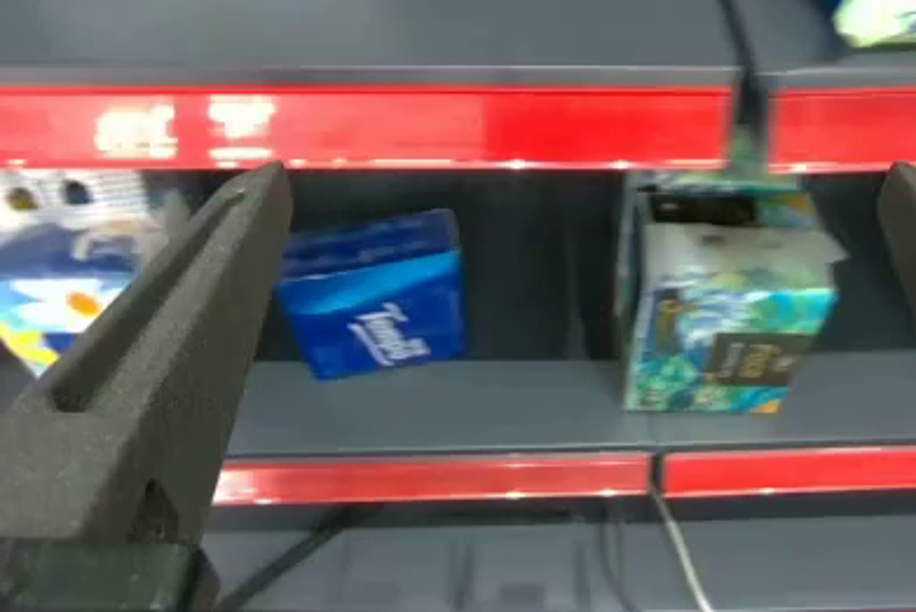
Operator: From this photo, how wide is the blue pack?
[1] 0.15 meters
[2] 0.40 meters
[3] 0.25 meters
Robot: [1]
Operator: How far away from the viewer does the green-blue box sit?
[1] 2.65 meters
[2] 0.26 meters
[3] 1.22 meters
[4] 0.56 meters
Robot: [4]
